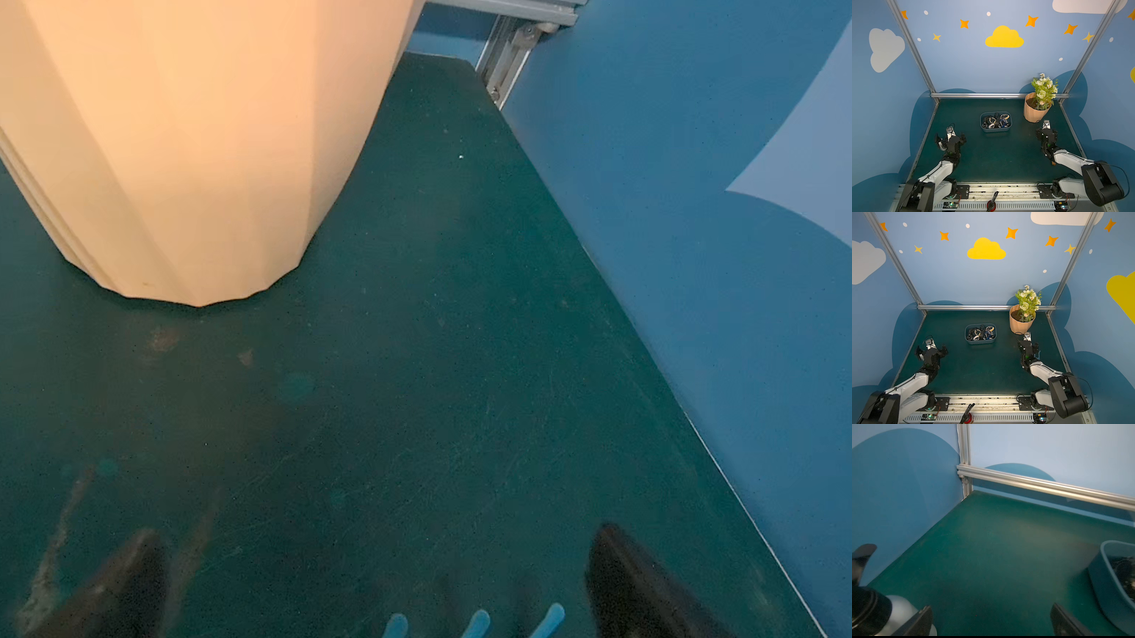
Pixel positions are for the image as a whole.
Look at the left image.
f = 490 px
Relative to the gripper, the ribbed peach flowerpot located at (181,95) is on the left.
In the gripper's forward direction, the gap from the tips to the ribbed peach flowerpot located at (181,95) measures 9.0 centimetres.
